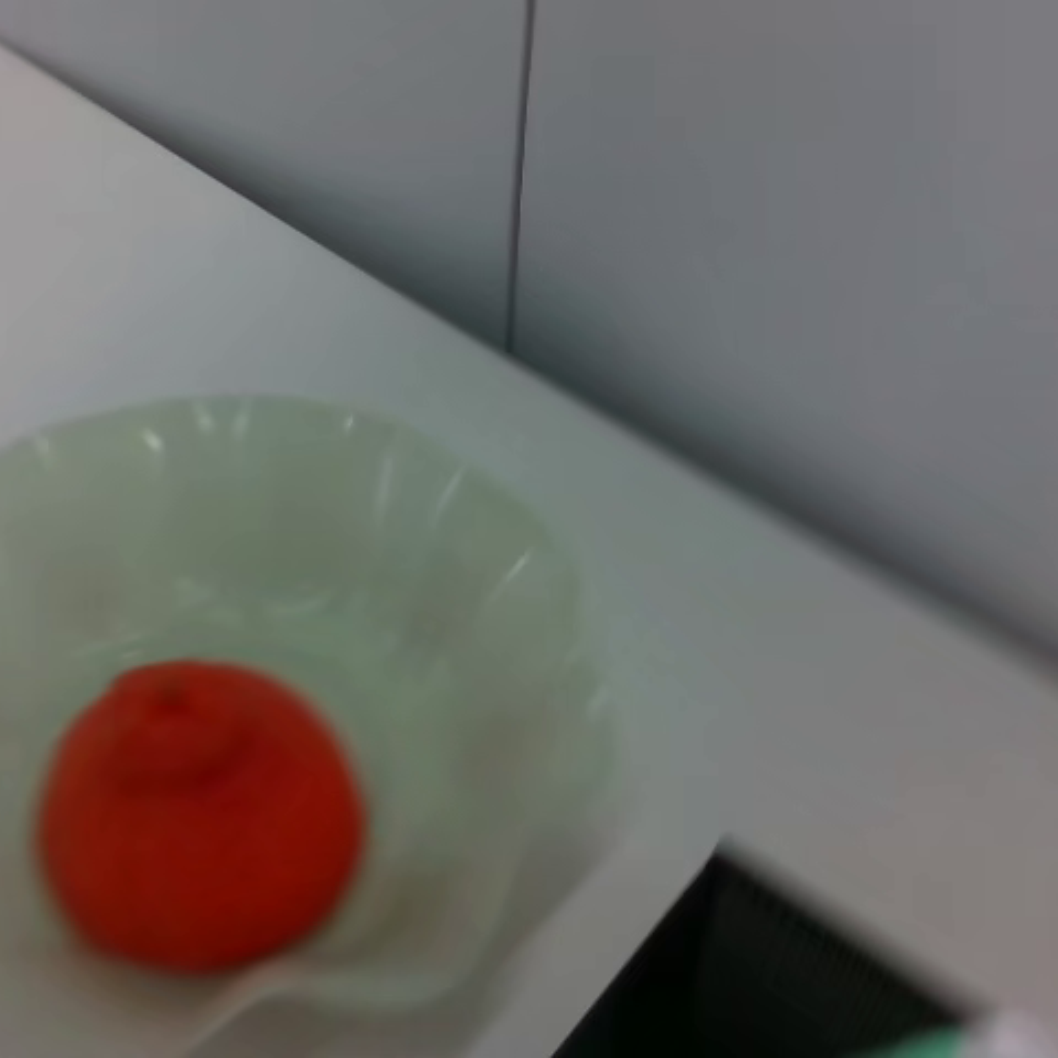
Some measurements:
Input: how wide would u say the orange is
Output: ~83 millimeters
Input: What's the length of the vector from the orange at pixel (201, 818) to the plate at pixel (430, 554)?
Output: ~125 millimeters
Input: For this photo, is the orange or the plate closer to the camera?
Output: the orange
